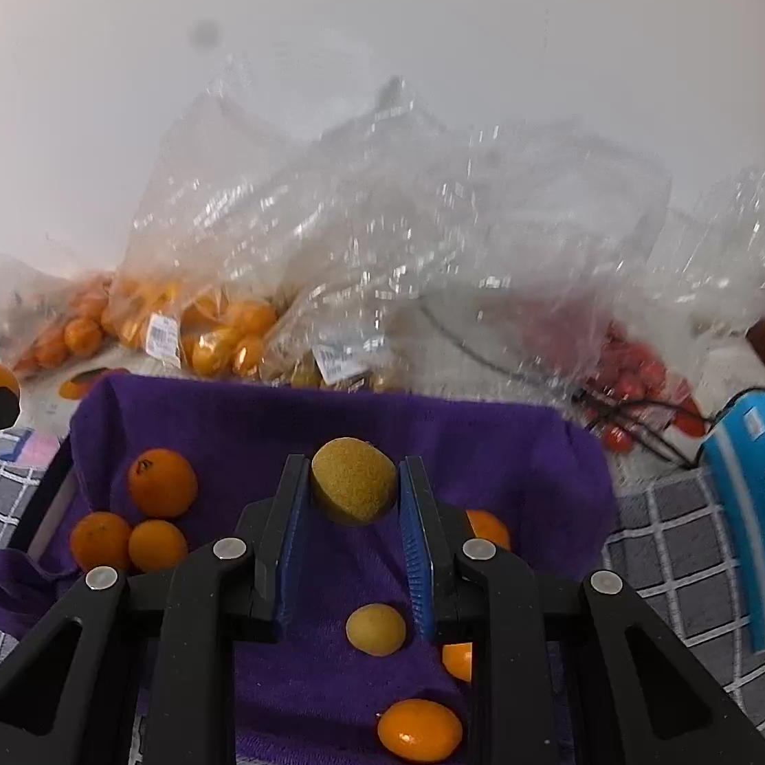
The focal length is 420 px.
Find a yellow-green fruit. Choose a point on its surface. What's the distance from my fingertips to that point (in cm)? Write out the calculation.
Where the fingertips would meet: at (357, 478), depth ≈ 12.9 cm
Yellow-green fruit: at (352, 475), depth ≈ 10.9 cm
Ahead = object depth - fingertip depth = 10.9 - 12.9 = -2.0 cm
Right of the fingertips ≈ -0.2 cm
Down from the fingertips ≈ -0.7 cm
Distance = sqrt(ahead^2 + right^2 + down^2) = sqrt((-2.0)^2 + (-0.2)^2 + (-0.7)^2) = 2.1 cm
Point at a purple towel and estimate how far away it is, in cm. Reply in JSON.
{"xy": [310, 698], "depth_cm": 15.5}
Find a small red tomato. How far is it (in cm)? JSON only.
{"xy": [615, 438], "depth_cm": 23.8}
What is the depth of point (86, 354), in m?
0.36
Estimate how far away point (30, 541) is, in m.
0.20
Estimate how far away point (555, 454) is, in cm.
21.6
